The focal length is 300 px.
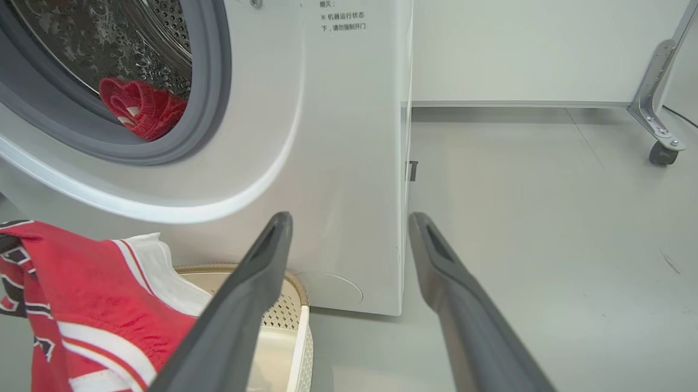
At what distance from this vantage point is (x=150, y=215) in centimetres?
34.7

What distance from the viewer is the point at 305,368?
0.311 m

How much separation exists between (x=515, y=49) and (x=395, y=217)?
2.048ft

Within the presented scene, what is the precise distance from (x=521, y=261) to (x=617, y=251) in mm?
163

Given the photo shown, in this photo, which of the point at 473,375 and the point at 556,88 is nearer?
the point at 473,375

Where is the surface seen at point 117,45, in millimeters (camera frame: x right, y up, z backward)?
(-383, 250, -461)

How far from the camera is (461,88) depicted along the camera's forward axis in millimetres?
758

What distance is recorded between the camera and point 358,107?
8.14 inches

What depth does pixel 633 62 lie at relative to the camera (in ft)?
2.108

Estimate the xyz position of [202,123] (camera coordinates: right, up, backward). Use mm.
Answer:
(-129, 64, -254)

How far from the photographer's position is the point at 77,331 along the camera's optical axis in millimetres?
169

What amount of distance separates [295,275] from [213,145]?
0.636ft

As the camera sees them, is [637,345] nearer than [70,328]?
No

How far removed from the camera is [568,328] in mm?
411

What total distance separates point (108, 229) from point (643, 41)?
104.1 centimetres

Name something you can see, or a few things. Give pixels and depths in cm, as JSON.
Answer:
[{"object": "washing machine", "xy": [339, 159], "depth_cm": 24.0}]

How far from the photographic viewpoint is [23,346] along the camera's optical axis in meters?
0.459
